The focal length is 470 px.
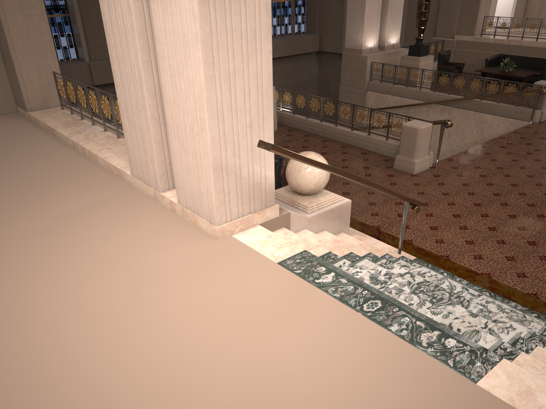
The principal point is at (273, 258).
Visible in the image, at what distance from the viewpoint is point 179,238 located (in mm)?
4338

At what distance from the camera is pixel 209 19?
345 cm

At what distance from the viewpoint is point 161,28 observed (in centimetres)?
380

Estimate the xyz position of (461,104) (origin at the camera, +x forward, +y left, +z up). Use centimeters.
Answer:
(1193, -479, 392)

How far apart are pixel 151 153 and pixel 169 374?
269 centimetres

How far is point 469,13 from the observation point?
1571 cm

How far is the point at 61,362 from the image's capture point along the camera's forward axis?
117 inches

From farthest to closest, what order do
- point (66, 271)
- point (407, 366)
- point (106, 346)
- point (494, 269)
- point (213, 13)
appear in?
point (494, 269), point (66, 271), point (213, 13), point (106, 346), point (407, 366)

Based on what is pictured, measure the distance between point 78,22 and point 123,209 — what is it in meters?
12.8

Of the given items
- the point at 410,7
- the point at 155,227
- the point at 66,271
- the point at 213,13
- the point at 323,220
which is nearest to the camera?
the point at 213,13

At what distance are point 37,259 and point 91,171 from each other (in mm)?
2146

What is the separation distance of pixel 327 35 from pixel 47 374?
20.9 meters

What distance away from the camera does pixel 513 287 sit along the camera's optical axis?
5.23 m

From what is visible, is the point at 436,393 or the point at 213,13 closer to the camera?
the point at 436,393

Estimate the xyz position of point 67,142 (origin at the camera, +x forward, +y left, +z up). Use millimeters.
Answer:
(6835, 2983, 1681)

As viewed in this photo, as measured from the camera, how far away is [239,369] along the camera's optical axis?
2889 mm

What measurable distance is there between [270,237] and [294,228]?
26.3 inches

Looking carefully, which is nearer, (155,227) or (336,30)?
(155,227)

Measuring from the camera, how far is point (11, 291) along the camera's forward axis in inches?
144

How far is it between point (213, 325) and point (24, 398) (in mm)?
1213

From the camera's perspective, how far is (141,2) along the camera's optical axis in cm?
409

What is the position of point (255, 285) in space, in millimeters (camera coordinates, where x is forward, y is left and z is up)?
(3671, 140, -210)

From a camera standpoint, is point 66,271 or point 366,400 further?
point 66,271
